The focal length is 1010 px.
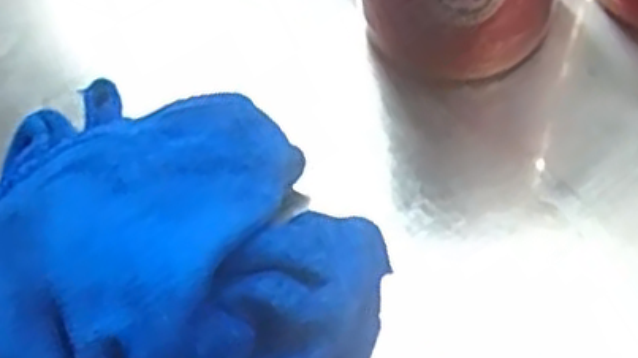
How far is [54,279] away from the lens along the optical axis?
0.976 ft

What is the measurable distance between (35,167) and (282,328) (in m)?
0.099

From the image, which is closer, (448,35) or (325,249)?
(325,249)

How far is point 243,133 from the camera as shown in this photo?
1.087ft

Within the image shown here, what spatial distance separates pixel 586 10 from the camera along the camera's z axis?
0.427 m

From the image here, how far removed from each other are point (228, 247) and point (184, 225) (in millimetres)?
15

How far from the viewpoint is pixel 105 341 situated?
0.286 metres

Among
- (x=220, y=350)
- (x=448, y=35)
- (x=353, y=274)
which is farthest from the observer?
(x=448, y=35)

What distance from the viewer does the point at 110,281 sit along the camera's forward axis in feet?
0.946

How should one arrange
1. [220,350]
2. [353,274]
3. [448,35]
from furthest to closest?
[448,35] > [353,274] > [220,350]

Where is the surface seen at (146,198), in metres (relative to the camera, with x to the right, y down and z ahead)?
(-0.052, 0.006, 0.304)

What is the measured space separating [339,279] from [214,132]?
0.210 feet

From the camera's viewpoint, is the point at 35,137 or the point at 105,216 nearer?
the point at 105,216

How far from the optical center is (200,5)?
0.431 meters

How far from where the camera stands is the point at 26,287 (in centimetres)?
30.4

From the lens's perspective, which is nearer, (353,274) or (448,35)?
(353,274)

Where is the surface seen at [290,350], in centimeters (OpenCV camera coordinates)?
(-0.8, 5.1, 30.0)

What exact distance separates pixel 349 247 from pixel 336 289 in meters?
0.024

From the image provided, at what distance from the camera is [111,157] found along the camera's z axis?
31.7 centimetres

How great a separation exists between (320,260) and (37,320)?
86mm

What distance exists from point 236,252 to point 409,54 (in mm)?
116

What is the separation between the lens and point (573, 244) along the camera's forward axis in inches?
21.15

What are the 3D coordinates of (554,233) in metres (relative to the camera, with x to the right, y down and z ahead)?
(0.126, 0.029, 0.536)
